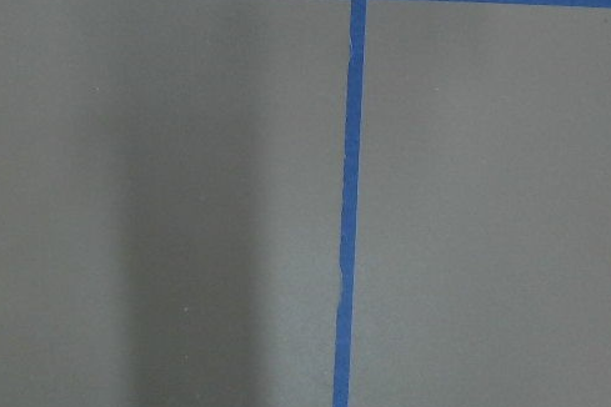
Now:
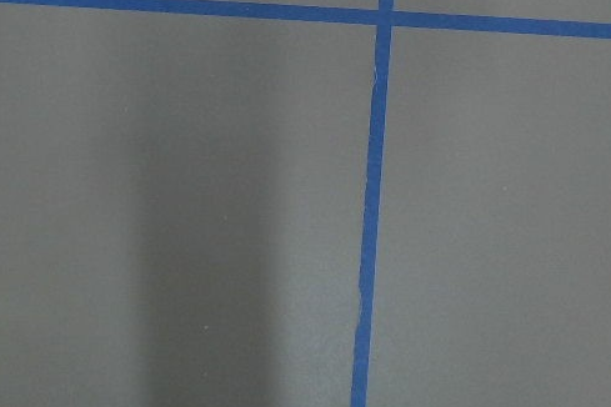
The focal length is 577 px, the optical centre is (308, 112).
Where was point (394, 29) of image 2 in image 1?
[368, 1]
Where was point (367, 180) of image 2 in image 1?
[345, 156]
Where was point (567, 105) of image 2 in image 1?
[546, 75]
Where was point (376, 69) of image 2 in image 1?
[352, 42]
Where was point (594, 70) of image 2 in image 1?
[572, 39]
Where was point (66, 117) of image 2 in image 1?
[36, 100]
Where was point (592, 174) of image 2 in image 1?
[572, 144]
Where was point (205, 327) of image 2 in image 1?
[185, 308]
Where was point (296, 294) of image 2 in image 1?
[276, 272]
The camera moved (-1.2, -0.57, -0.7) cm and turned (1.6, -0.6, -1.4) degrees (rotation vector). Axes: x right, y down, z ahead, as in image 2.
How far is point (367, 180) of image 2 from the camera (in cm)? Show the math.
Same point in image 1: (345, 156)
Lens distortion: small
With the camera's turn undone = (345, 156) rotated by (-1.6, 0.6, 1.4) degrees = (350, 173)
Parallax in x = 350 − 367 = -17 px
Pixels from centre = 350 − 308 = 42 px
Depth = (focal length × move right − pixels from centre × move ahead) / parallax = (577 × (-1.2) − 42 × (-0.7)) / (-17) = (-692.4 − (-29.4)) / (-17) = -663 / (-17) = 39.0 cm
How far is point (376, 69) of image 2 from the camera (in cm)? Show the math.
Same point in image 1: (352, 42)
Lens distortion: small
With the camera's turn undone = (352, 42) rotated by (-1.6, 0.6, 1.4) degrees = (359, 59)
Parallax in x = 359 − 376 = -17 px
Pixels from centre = 359 − 308 = 51 px
Depth = (focal length × move right − pixels from centre × move ahead) / parallax = (577 × (-1.2) − 51 × (-0.7)) / (-17) = (-692.4 − (-35.7)) / (-17) = -656.7 / (-17) = 38.6 cm
